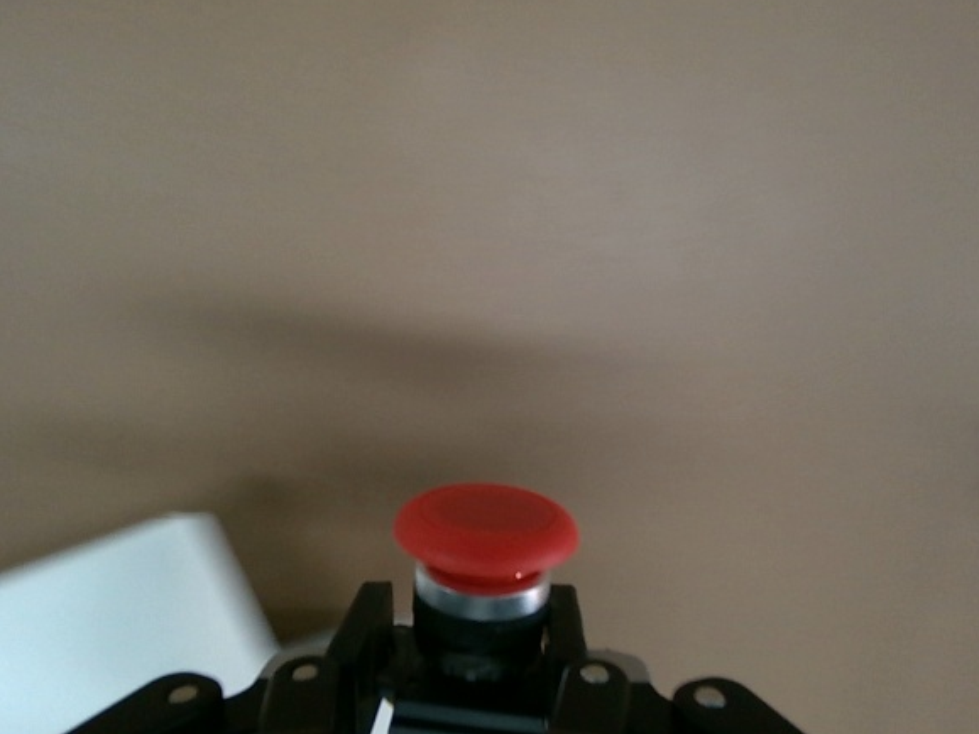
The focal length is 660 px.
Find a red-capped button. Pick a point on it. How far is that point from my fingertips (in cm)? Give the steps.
Where the fingertips would meet: at (471, 624), depth ≈ 16.4 cm
Red-capped button: at (486, 536), depth ≈ 13.6 cm
Forward = object depth - fingertip depth = 13.6 - 16.4 = -2.8 cm
Right of the fingertips ≈ 0.5 cm
Down from the fingertips ≈ -2.8 cm
Straight-line distance = sqrt(forward^2 + right^2 + down^2) = sqrt((-2.8)^2 + 0.5^2 + (-2.8)^2) = 4.0 cm
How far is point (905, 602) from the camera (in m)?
0.45
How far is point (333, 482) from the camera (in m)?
0.44
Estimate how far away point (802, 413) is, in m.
0.43
